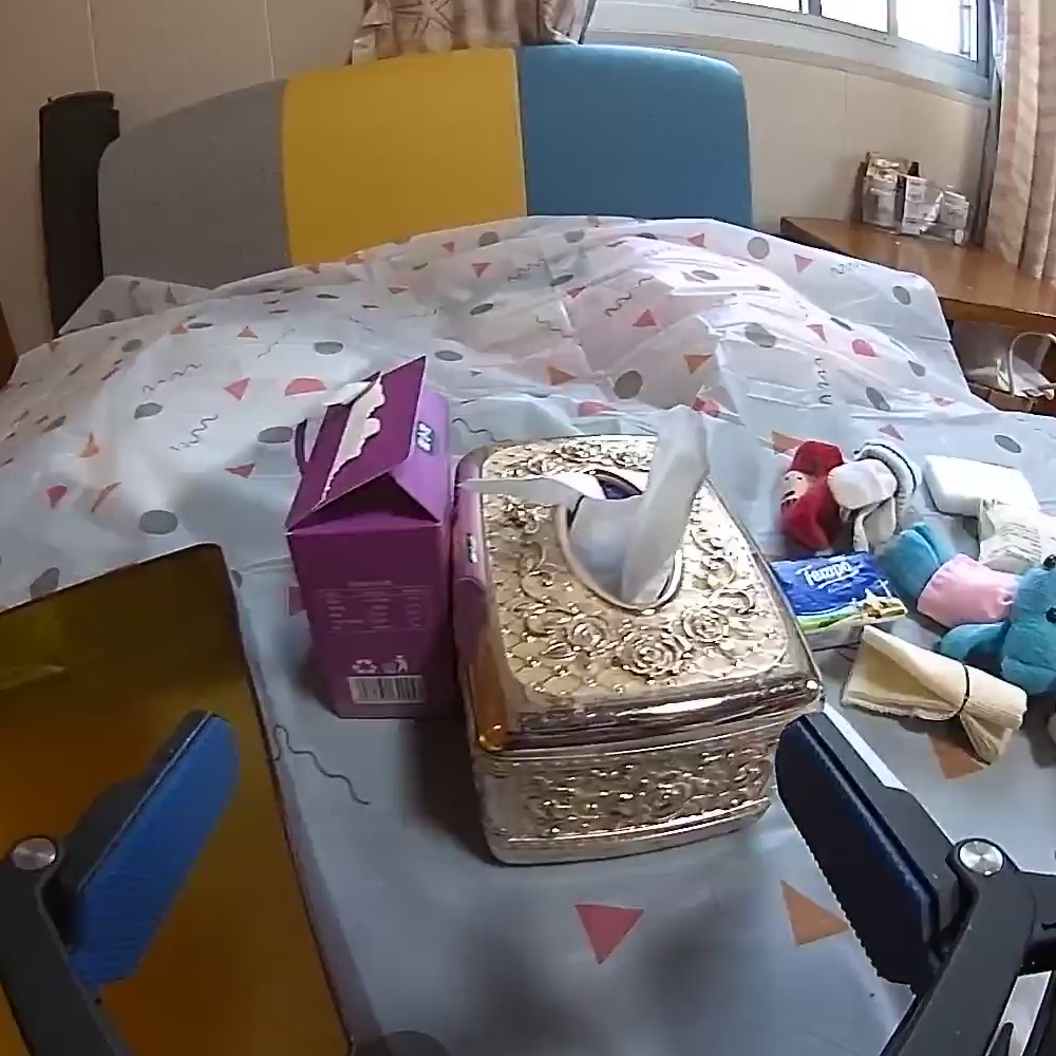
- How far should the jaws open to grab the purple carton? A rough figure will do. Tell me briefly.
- Side to side, the width of the purple carton is about 6 centimetres.
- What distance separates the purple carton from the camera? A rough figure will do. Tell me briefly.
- The distance between the lens and the purple carton is 24 centimetres.
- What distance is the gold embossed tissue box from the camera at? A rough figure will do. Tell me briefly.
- The camera is separated from the gold embossed tissue box by 19 centimetres.
